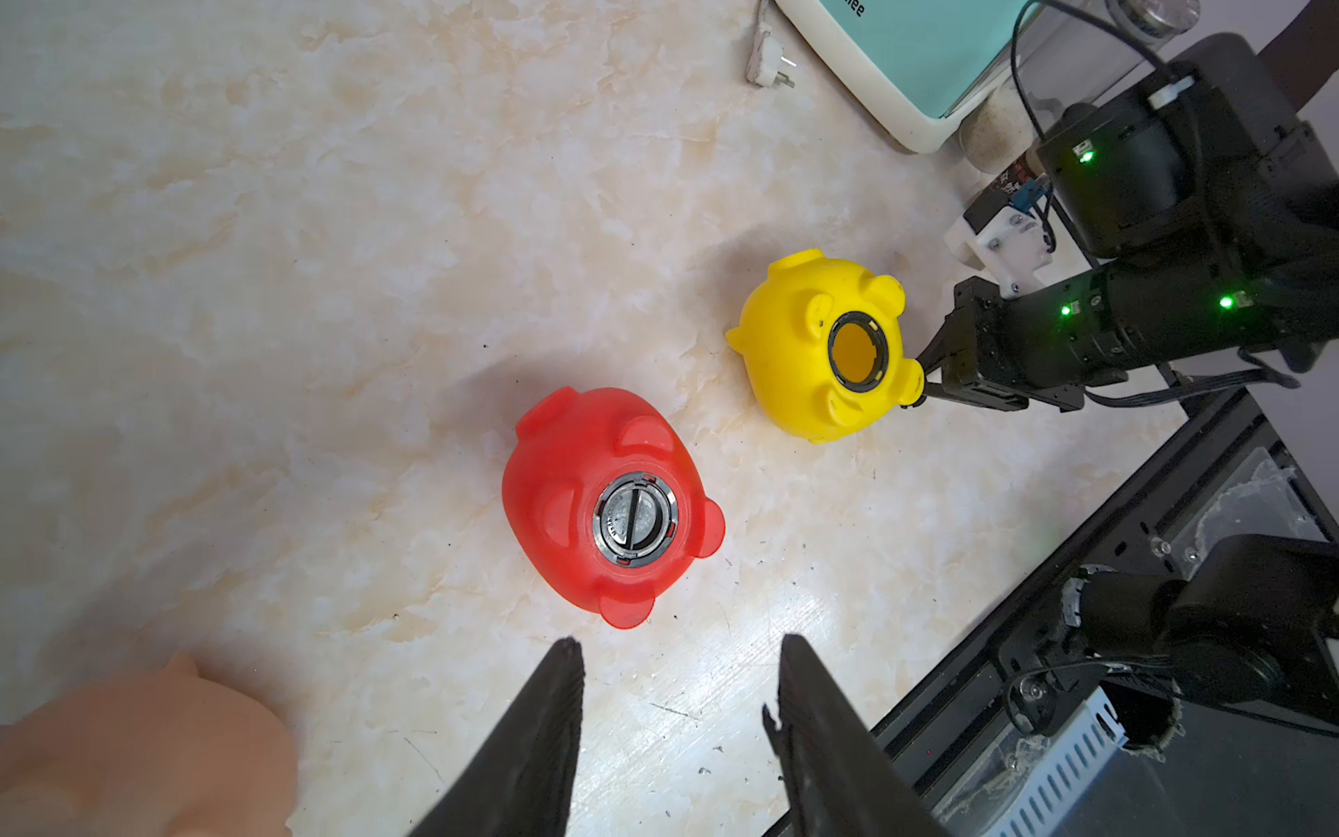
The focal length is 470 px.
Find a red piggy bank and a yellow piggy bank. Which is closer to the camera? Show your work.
Red piggy bank: pixel (611, 513), depth ≈ 23.2 cm
Yellow piggy bank: pixel (816, 338), depth ≈ 27.0 cm
Depths: 23.2 < 27.0
Answer: red piggy bank
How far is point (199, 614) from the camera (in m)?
0.263
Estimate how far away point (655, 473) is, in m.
0.238
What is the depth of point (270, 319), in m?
0.302
